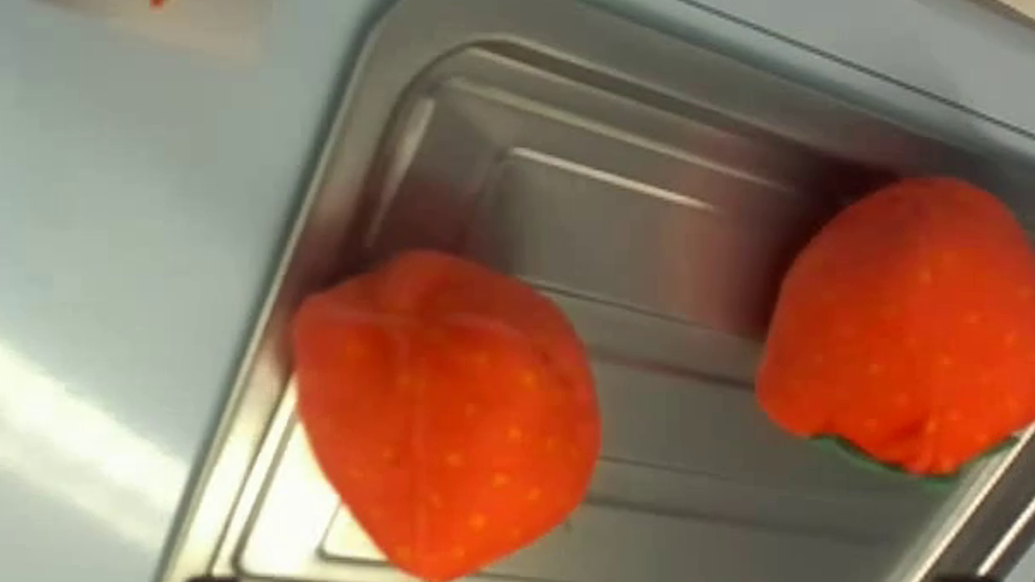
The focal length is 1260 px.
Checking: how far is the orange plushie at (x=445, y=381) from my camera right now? Approximately 19.8 cm
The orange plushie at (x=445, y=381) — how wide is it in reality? Approximately 4.8 cm
